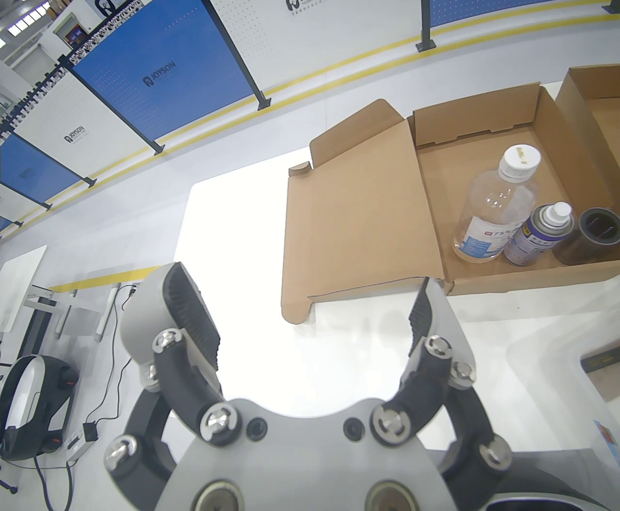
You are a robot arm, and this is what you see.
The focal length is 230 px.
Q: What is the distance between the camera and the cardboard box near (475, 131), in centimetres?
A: 40 centimeters
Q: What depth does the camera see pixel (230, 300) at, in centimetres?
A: 48 centimeters
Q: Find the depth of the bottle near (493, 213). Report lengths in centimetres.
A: 24 centimeters
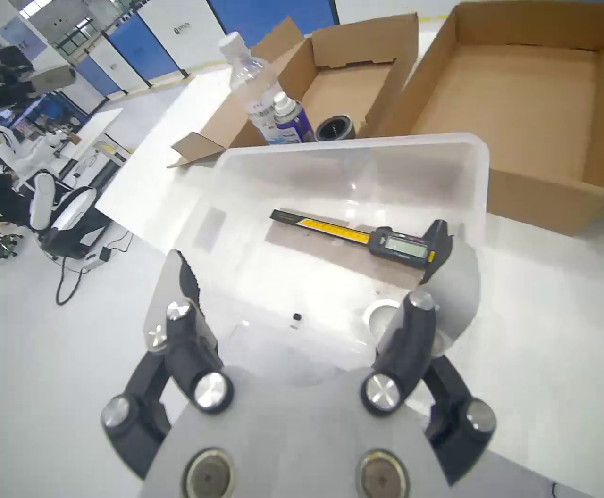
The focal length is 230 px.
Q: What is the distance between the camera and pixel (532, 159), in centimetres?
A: 24 centimeters
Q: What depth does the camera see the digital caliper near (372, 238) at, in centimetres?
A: 26 centimeters
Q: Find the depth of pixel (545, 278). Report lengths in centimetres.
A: 19 centimeters
